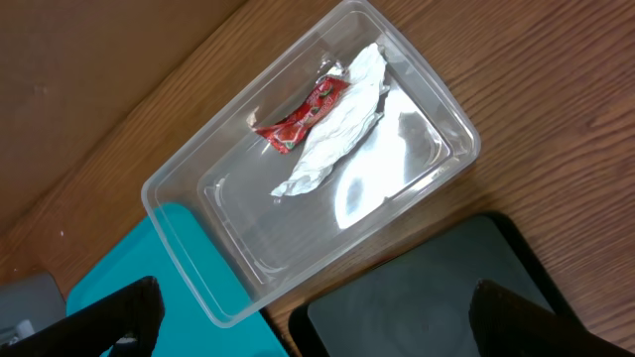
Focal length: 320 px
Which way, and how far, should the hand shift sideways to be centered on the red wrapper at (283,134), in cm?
4.0cm left

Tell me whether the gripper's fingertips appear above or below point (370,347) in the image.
above

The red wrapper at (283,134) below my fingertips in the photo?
no

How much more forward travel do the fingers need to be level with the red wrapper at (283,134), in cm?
30.7cm

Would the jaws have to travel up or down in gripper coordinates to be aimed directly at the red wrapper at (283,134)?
down

